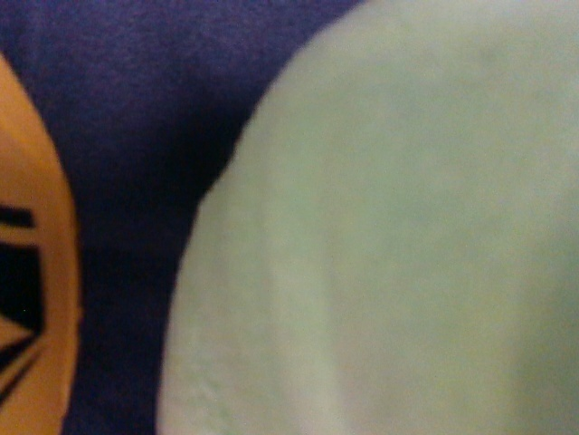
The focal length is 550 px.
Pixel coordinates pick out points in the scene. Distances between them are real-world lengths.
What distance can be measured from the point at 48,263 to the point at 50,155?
2.1 cm

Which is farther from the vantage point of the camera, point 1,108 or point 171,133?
point 171,133

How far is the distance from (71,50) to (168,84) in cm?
2.6

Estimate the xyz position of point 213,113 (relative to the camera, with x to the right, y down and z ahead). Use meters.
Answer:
(-0.020, -0.027, 0.140)

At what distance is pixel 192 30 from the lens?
0.140 metres

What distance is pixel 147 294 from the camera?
0.140m

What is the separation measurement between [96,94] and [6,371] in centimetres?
9.0

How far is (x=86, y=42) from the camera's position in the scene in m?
0.141

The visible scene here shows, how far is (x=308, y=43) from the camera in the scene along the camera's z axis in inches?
5.48

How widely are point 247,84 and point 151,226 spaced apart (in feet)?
0.142

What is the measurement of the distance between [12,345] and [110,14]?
99 mm

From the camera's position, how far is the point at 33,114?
0.093m

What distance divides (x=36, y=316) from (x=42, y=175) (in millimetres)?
22

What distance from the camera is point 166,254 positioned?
14.0 cm

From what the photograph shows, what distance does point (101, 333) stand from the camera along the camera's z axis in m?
0.140

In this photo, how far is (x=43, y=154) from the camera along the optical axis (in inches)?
3.44

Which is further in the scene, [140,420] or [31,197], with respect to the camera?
[140,420]

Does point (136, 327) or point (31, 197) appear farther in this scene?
point (136, 327)

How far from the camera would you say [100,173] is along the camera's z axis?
14.0cm

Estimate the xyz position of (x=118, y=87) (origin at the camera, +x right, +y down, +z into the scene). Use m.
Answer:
(-0.043, -0.033, 0.140)

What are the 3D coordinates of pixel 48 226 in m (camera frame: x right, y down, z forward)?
(-0.035, 0.001, 0.081)
